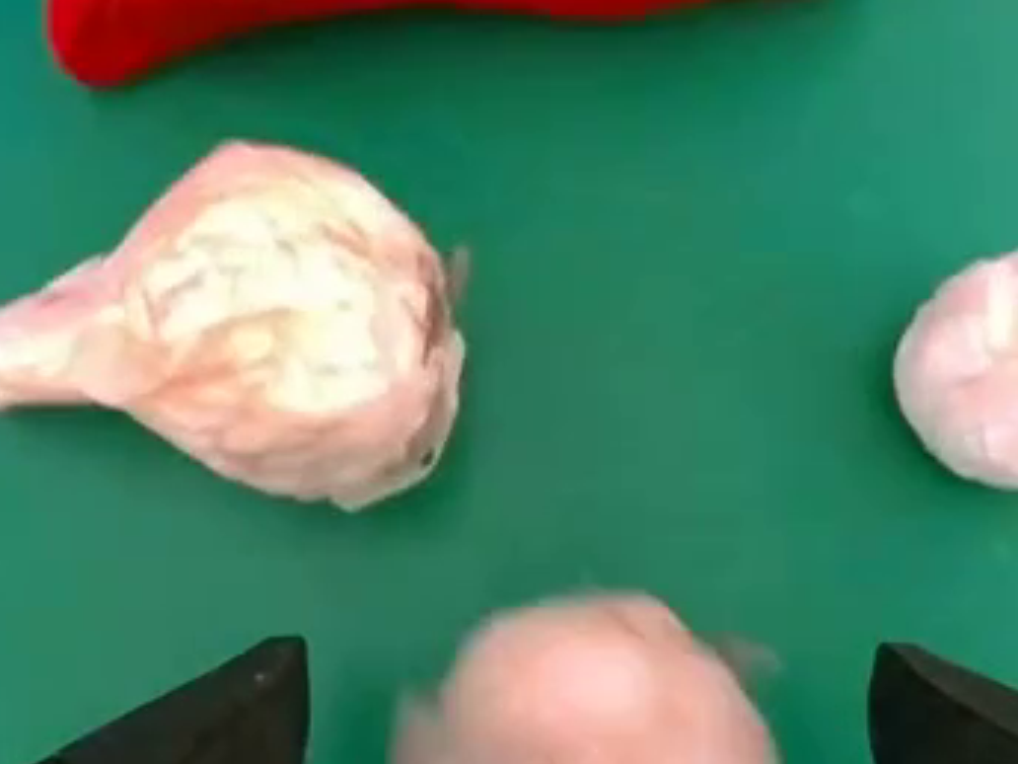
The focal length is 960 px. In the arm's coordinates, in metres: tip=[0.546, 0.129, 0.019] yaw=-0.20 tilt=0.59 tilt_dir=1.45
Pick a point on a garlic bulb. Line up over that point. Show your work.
Garlic bulb: pixel (255, 327)
Going straight down, the gripper lands at: (599, 676)
Error right in the image ≈ -0.037 m
Error up in the image ≈ 0.037 m
Image right, in the arm's axes = (cos(yaw), sin(yaw)) = (cos(-0.20), sin(-0.20)) = (0.980, -0.199)
Image up, in the arm's axes = (-sin(yaw), cos(yaw)) = (0.199, 0.980)
Move = error right × image right + error up × image up = -0.037 × (0.980, -0.199) + 0.037 × (0.199, 0.980) = (-0.029, 0.044) m
Target = tip + move = (0.546, 0.129) + (-0.029, 0.044) = (0.517, 0.173) m
Length of the move = √((-0.029)² + 0.044²) = 0.053 m
Lined up to begin with (within 0.02 m)? 0.053 ≥ 0.02, so no
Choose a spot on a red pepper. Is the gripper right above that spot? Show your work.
Red pepper: pixel (99, 37)
Going straight down, the gripper lands at: (599, 676)
Error right in the image ≈ -0.072 m
Error up in the image ≈ 0.096 m
Image right, in the arm's axes = (cos(yaw), sin(yaw)) = (cos(-0.20), sin(-0.20)) = (0.980, -0.199)
Image up, in the arm's axes = (-sin(yaw), cos(yaw)) = (0.199, 0.980)
Move = error right × image right + error up × image up = -0.072 × (0.980, -0.199) + 0.096 × (0.199, 0.980) = (-0.051, 0.108) m
Target = tip + move = (0.546, 0.129) + (-0.051, 0.108) = (0.495, 0.237) m
Length of the move = √((-0.051)² + 0.108²) = 0.119 m
Lined up (within 0.02 m)? 0.119 ≥ 0.02, so no
